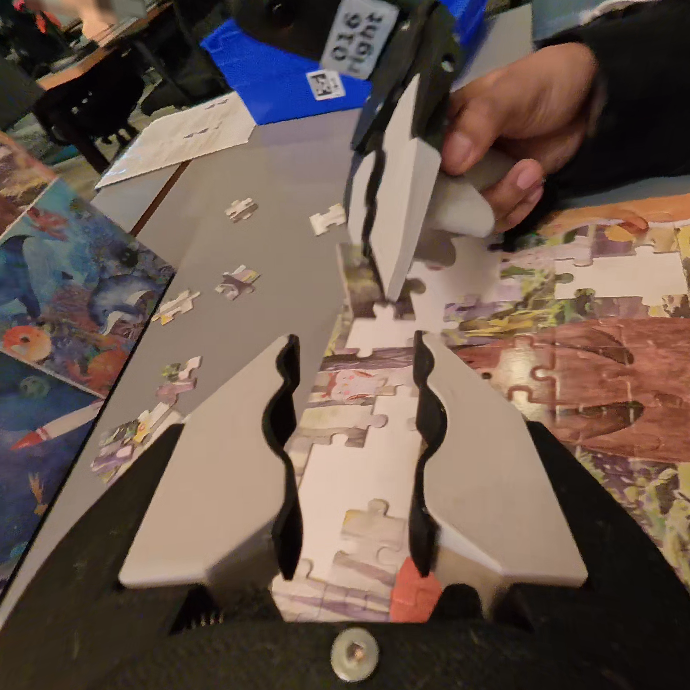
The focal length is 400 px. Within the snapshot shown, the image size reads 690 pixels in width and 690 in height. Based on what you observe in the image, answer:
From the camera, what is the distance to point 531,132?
0.219 metres

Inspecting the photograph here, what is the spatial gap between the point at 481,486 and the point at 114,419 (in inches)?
12.09

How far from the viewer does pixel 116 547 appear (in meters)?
0.066

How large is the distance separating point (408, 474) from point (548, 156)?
7.81 inches

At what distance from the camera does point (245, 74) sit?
0.531 meters

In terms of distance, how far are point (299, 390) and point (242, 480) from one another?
18.4 centimetres

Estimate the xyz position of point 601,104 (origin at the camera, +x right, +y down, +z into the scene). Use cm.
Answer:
(14.0, -12.8, 22.4)

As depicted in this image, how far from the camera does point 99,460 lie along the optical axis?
0.922 ft

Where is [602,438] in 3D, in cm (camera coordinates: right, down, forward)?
(11.7, 4.3, 17.3)

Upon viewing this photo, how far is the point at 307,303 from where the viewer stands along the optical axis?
31.1cm

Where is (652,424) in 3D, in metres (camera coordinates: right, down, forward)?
(0.137, 0.036, 0.169)

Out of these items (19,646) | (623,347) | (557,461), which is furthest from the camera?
(623,347)

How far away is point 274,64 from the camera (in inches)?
19.85

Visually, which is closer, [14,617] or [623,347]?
[14,617]

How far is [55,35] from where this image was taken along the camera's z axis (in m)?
2.119

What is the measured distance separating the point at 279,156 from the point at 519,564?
523 millimetres

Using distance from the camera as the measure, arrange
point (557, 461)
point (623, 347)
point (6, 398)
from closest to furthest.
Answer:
point (557, 461) < point (623, 347) < point (6, 398)

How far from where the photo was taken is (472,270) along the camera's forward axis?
27.0 centimetres

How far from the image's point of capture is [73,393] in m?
0.306

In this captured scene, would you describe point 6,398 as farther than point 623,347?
Yes

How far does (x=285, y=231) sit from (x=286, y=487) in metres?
0.345

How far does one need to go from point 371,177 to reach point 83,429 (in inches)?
10.64
